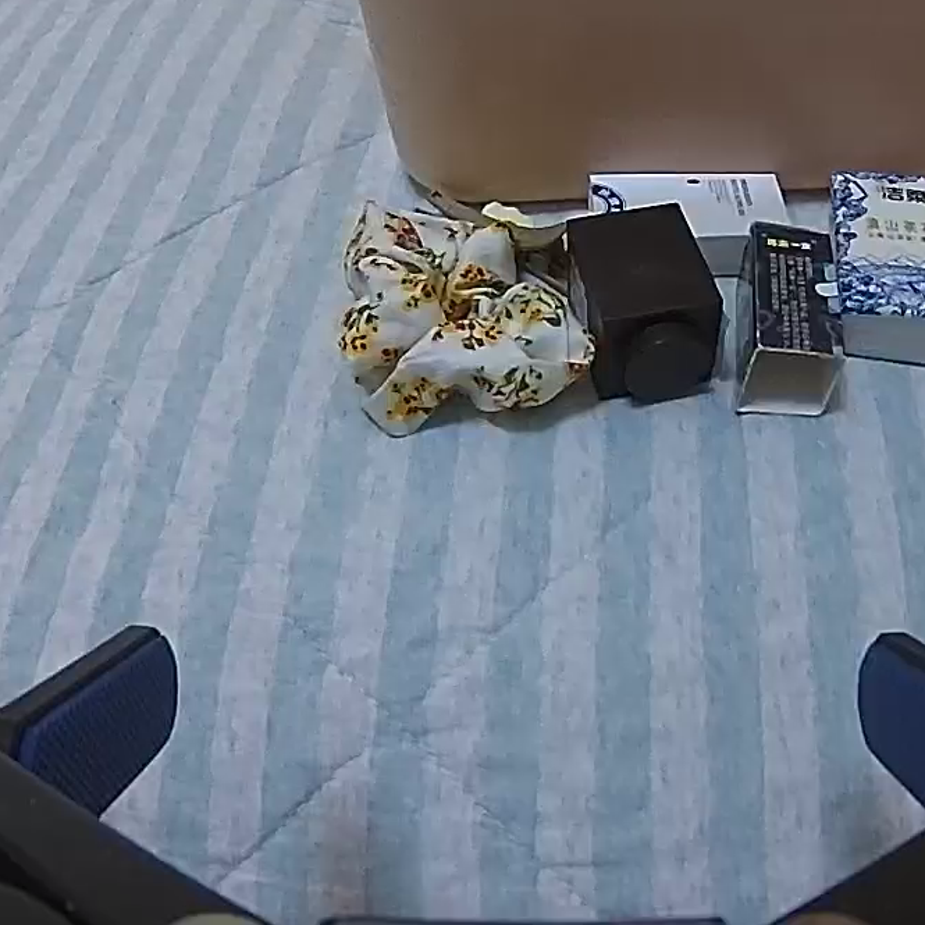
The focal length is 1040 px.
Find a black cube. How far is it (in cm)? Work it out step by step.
Position in the image: (644, 306)
Edges: (632, 211), (663, 400)
Size in pixels = sqrt((663 - 632)^2 + (400 - 211)^2) = 192 px
True size ≈ 5.2 cm
Depth = focal length * true size / size in pixels = 1040 * 5.2 / 192 = 28.2 cm
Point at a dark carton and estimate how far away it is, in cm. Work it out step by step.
Position in the image: (785, 334)
Edges: (746, 318), (833, 321)
Size in pixels = sqrt((833 - 746)^2 + (321 - 318)^2) = 87 px
True size ≈ 2.3 cm
Depth = focal length * true size / size in pixels = 1040 * 2.3 / 87 = 27.5 cm
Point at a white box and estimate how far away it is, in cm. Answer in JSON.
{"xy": [693, 196], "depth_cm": 30.5}
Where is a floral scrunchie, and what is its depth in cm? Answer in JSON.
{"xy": [451, 330], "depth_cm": 25.9}
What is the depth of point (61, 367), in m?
0.287
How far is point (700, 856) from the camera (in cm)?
19.4
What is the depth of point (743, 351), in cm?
26.7
